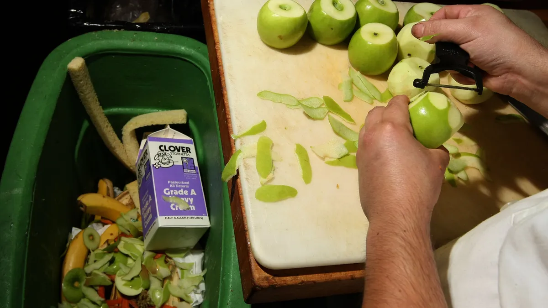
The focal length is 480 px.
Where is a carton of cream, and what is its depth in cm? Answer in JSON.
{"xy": [170, 191], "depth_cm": 79.6}
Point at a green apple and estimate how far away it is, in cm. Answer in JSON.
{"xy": [434, 118], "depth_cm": 57.6}
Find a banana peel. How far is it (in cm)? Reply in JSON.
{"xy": [75, 255], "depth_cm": 82.4}
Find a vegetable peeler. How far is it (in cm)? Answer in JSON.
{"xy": [451, 63], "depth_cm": 61.9}
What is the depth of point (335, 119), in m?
0.663
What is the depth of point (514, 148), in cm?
70.9
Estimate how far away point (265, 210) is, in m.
0.574
